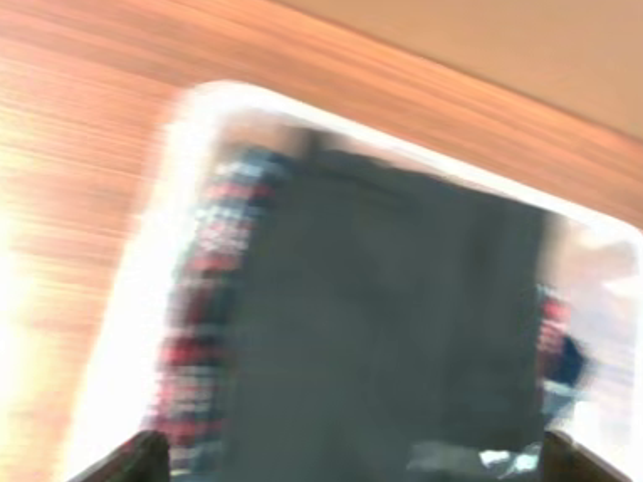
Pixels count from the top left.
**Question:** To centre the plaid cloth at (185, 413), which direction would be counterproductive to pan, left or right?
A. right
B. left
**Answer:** A

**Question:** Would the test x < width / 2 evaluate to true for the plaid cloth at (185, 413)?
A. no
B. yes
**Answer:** B

